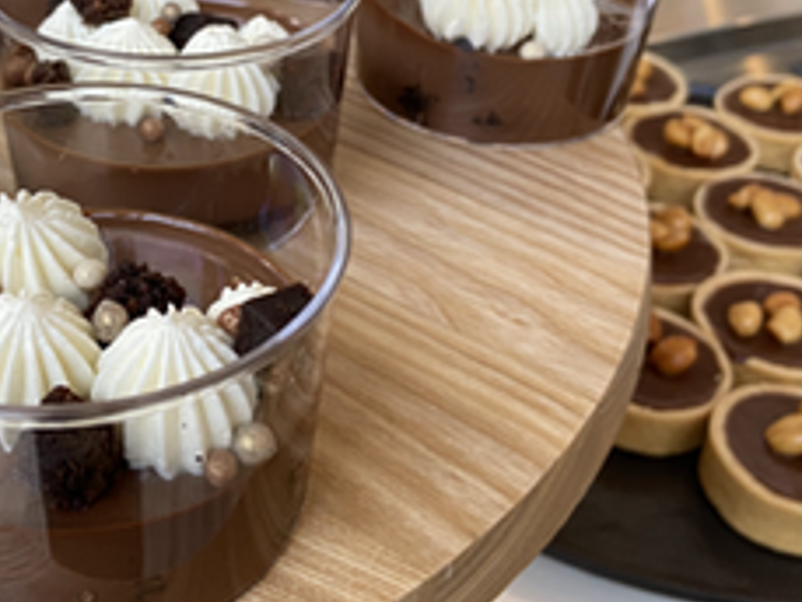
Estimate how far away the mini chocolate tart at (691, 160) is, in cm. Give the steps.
Edges: (634, 147), (755, 147)
Physical size ≈ 4.6 cm
Size in the image = 755 − 634 = 121 px
Focal length ≈ 1130 px
Distance = focal length × physical size / size in the image = 1130 × 4.6 / 121 = 43.0 cm
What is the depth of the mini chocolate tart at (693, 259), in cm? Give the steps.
Edges: (681, 205), (681, 314)
Physical size ≈ 3.8 cm
Size in the image = 314 − 205 = 109 px
Distance = focal length × physical size / size in the image = 1130 × 3.8 / 109 = 39.4 cm
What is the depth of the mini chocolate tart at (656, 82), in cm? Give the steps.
Edges: (628, 89), (688, 89)
Physical size ≈ 2.4 cm
Size in the image = 688 − 628 = 60 px
Distance = focal length × physical size / size in the image = 1130 × 2.4 / 60 = 45.2 cm
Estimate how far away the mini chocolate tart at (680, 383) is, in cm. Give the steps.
Edges: (684, 317), (644, 456)
Physical size ≈ 4.4 cm
Size in the image = √((684 − 644)² + (456 − 317)²) = 145 px
Distance = focal length × physical size / size in the image = 1130 × 4.4 / 145 = 34.3 cm
